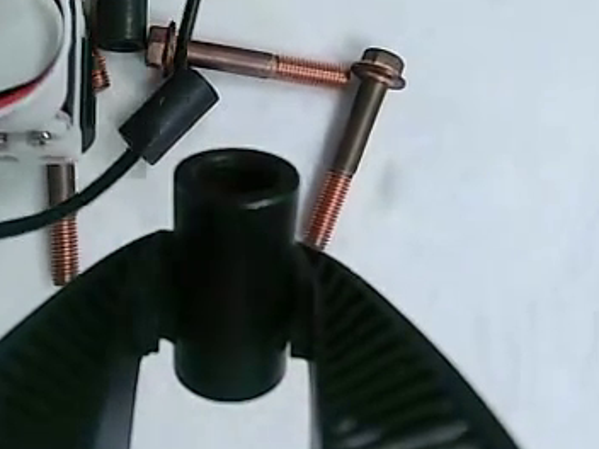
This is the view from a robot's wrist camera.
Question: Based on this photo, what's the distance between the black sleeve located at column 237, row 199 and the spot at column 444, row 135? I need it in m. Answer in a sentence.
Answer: I get 0.179 m.

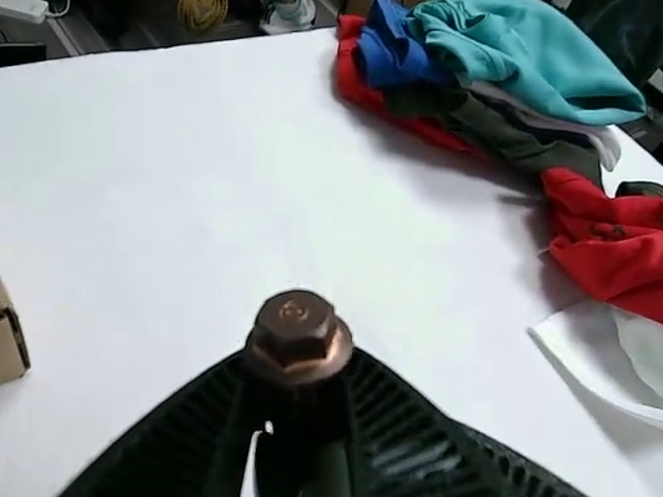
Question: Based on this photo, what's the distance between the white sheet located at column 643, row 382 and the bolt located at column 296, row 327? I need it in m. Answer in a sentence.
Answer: I get 0.300 m.

